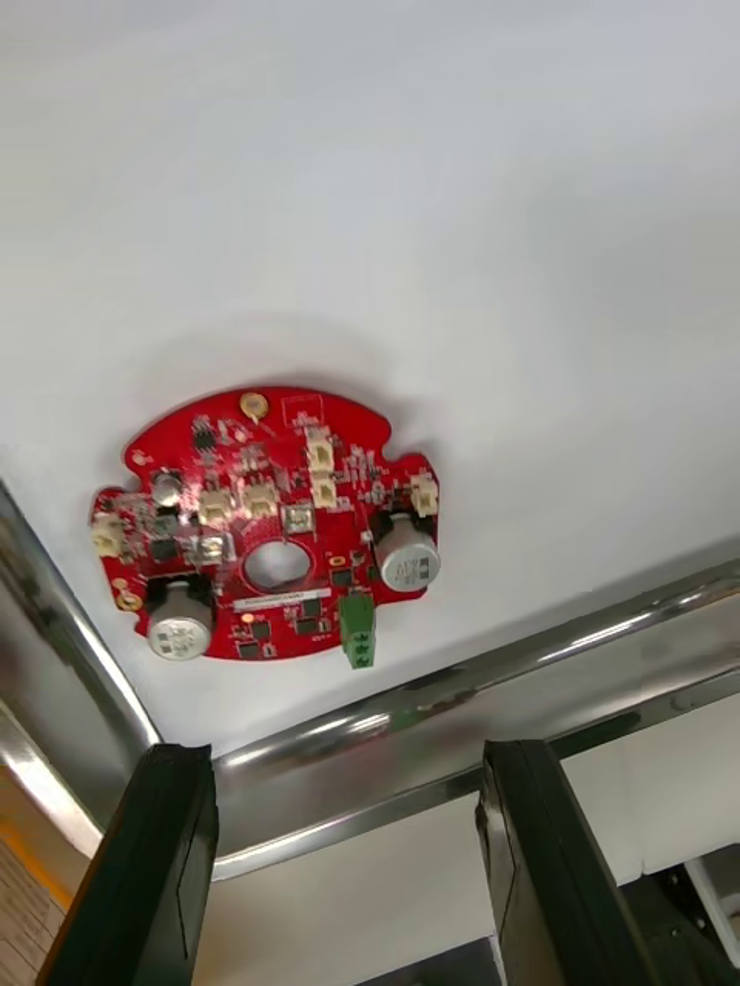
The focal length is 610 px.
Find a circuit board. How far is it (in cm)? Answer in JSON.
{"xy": [211, 498], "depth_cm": 15.0}
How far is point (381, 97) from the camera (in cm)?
13.5
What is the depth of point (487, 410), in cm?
16.9
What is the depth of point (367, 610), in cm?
17.5
